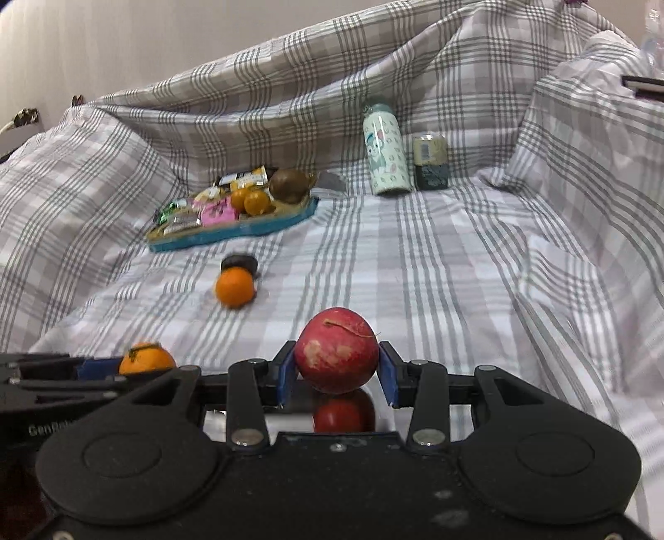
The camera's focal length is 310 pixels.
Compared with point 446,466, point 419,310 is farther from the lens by 210 millimeters.
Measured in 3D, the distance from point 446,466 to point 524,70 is 569 millimeters.
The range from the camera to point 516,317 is 228 millimeters.
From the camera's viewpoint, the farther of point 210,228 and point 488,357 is point 210,228.
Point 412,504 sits 40 millimeters from the camera.
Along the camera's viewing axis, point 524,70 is 366 millimeters out.
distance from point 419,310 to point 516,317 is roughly 84 millimeters
